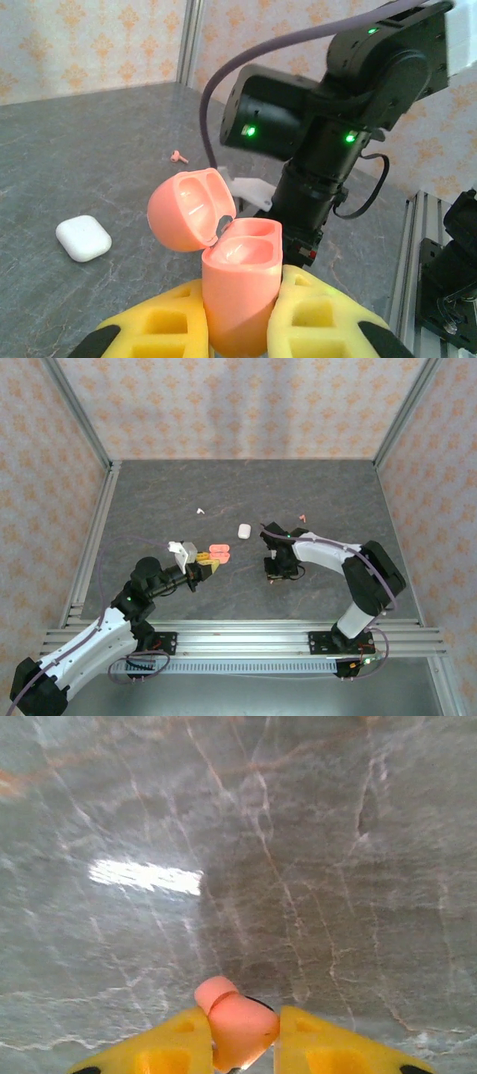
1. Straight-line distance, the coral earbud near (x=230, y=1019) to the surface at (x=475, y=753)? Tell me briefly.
Estimated: 7.6 cm.
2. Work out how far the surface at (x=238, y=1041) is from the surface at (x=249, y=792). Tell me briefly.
Around 5.8 cm, point to point.
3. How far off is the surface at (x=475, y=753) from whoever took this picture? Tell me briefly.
Maybe 6.6 cm.
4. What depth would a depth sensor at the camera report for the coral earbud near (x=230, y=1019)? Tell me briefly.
Somewhere near 8.7 cm.
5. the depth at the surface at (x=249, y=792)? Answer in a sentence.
I'd say 7.7 cm.
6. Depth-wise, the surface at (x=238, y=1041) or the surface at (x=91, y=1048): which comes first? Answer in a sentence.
The surface at (x=238, y=1041) is closer to the camera.
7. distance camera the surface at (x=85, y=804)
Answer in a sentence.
The surface at (x=85, y=804) sits about 8.6 cm away.
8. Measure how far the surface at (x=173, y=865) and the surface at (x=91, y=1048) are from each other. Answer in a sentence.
It's about 7.8 cm.
